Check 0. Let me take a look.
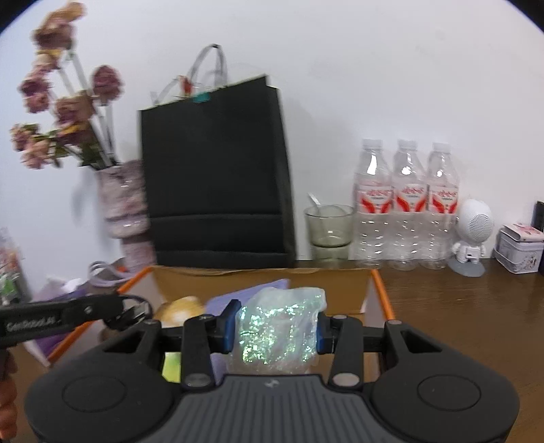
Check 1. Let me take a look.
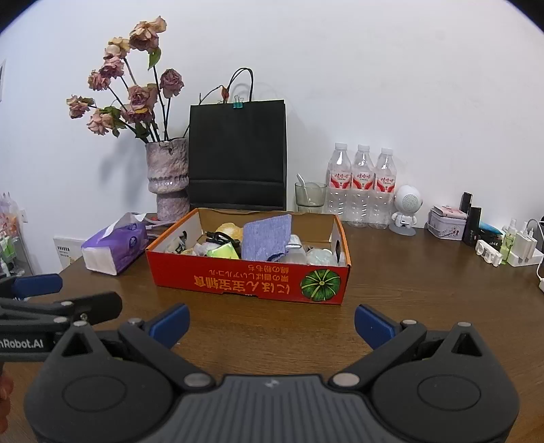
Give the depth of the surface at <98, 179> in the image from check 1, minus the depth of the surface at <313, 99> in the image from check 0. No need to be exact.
42 cm

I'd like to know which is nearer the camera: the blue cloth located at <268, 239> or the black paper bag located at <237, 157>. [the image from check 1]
the blue cloth

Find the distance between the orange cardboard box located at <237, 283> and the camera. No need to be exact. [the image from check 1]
around 38 cm

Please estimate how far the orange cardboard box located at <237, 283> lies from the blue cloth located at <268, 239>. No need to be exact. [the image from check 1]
around 10 cm

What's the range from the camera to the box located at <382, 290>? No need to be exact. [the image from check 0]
around 25 cm

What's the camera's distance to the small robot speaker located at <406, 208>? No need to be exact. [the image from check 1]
around 62 cm

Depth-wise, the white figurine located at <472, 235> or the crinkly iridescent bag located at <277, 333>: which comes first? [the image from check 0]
the crinkly iridescent bag

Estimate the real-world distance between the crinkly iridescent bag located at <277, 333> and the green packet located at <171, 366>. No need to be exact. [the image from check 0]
around 15 cm

